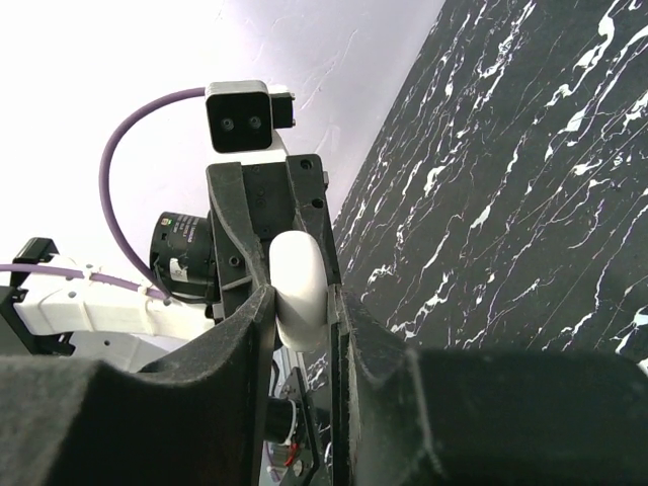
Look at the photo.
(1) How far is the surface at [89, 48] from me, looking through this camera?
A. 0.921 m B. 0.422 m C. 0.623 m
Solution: C.
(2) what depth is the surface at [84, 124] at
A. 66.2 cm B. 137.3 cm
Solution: A.
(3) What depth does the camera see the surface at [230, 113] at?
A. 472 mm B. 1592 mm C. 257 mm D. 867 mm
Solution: C.
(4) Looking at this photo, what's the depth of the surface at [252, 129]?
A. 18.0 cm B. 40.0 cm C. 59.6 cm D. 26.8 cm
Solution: D.
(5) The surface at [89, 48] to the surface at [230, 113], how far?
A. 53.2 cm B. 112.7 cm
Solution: A.
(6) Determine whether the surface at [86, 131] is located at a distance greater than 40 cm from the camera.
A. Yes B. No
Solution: A.
